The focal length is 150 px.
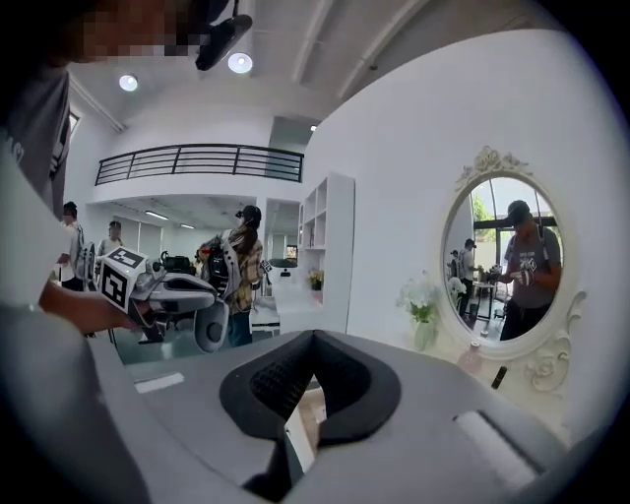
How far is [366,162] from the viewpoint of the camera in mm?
1030

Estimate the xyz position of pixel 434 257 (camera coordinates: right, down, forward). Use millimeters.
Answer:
(517, 4, 547)

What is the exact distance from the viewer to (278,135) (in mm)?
3351

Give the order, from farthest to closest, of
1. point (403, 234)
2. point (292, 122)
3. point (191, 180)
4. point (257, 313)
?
point (292, 122)
point (191, 180)
point (257, 313)
point (403, 234)

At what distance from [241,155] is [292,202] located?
1.709 meters

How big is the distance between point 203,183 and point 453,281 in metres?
4.082

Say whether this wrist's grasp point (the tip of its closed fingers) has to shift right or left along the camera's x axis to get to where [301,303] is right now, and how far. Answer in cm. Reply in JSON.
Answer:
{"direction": "left", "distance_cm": 10.7}

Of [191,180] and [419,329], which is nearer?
[419,329]

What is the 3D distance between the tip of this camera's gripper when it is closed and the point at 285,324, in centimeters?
116.7

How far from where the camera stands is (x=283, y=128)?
3.372m

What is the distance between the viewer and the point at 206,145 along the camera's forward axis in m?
2.590

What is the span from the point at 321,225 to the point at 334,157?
38.11 inches

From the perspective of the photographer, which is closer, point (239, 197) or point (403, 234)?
point (403, 234)

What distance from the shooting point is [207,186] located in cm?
269.4

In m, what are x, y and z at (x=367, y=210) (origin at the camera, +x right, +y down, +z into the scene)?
(0.394, -0.344, 1.052)

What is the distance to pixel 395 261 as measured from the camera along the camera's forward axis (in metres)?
0.782

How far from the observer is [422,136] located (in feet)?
1.777

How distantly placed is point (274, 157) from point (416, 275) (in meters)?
3.819

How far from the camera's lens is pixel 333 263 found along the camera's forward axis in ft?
4.103

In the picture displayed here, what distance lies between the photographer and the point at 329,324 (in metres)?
1.257

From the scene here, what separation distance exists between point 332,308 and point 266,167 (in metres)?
3.433

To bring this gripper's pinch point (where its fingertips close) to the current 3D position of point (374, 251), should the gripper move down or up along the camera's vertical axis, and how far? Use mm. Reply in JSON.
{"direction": "up", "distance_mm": 87}

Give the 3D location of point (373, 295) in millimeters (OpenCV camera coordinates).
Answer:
(395, 263, 950)

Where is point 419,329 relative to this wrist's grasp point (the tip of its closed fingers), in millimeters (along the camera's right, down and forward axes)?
(426, 237, 386)

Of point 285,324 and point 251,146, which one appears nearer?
point 285,324

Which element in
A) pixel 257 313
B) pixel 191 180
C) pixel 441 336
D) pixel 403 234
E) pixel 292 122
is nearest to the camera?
pixel 441 336

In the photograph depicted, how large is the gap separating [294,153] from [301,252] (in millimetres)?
2855
